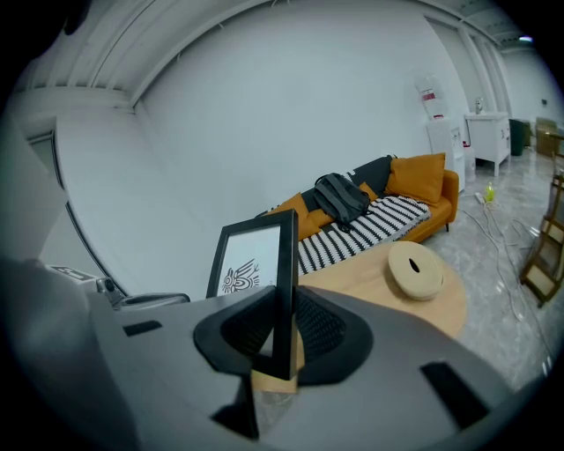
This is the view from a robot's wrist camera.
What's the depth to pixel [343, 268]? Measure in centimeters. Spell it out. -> Fifty-eight centimetres.
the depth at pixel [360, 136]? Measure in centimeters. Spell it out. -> One hundred centimetres.
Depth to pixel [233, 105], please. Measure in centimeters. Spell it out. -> Ninety-five centimetres.
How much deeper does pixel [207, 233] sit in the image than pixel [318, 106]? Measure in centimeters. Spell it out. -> Fifty-four centimetres.
